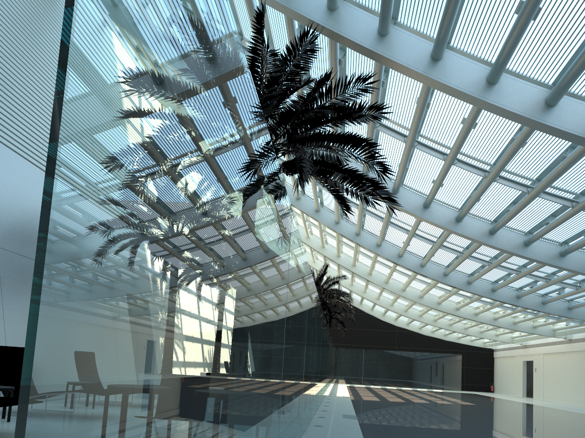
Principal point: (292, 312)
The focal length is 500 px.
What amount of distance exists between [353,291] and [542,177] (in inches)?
852

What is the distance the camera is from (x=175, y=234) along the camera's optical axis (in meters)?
1.63

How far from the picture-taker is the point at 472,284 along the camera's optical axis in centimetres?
1944

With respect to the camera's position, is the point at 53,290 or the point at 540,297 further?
the point at 540,297

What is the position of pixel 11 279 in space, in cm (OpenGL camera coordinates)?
(-601, 68, -1064)

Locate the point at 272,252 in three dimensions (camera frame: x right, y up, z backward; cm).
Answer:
(-15, 45, -379)

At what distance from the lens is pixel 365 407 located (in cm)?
1540

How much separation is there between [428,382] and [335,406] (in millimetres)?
23092

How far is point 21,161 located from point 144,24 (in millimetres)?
12410

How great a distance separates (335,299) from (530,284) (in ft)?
34.0

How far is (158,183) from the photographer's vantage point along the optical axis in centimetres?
146

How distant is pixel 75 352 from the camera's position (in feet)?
3.44

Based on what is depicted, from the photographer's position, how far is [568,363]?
81.9 feet

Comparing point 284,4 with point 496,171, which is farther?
point 496,171

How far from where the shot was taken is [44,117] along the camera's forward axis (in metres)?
13.2

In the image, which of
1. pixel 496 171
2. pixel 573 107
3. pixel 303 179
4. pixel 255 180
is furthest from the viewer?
pixel 496 171

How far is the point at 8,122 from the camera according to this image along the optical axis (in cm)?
1156

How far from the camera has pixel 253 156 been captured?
113 inches

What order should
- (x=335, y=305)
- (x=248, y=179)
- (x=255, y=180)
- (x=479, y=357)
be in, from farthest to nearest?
(x=479, y=357), (x=335, y=305), (x=255, y=180), (x=248, y=179)

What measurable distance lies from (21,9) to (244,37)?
6293 mm

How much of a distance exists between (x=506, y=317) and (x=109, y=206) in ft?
86.6

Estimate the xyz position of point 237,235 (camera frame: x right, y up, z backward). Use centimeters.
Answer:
(-28, 39, -256)

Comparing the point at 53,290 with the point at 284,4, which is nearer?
the point at 53,290
